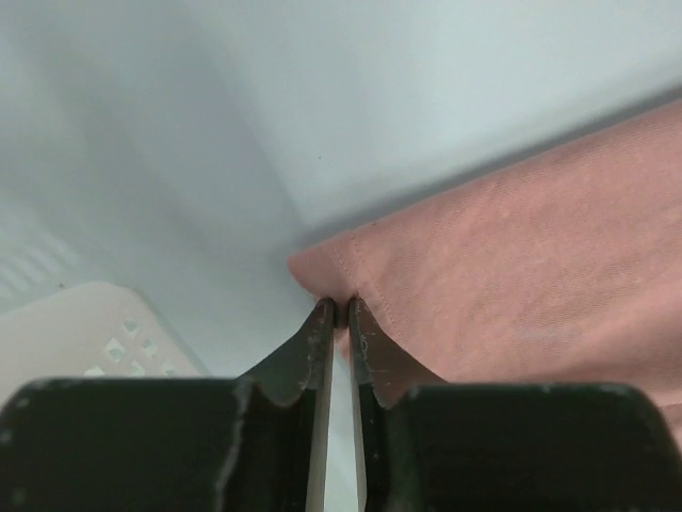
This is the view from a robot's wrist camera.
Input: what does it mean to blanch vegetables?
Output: boil briefly, then chill in ice water
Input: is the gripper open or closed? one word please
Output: closed
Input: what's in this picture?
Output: A dark gripper is pinching the corner of a pink piece of fabric over a pale surface, with part of a white perforated plastic object at the left.
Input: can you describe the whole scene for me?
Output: The view looks down on a pale, bluish-grey surface with pink fabric spread across the right side. Two dark gripper fingers come up from the bottom edge and hold a corner of the fabric. Part of a white plastic object with small holes shows at the lower left.
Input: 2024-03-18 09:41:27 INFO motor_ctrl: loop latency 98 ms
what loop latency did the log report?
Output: The log reported a loop latency of 98 ms.
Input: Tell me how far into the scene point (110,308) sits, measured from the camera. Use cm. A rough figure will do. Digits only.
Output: 15
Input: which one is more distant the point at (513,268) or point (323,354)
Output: point at (513,268)
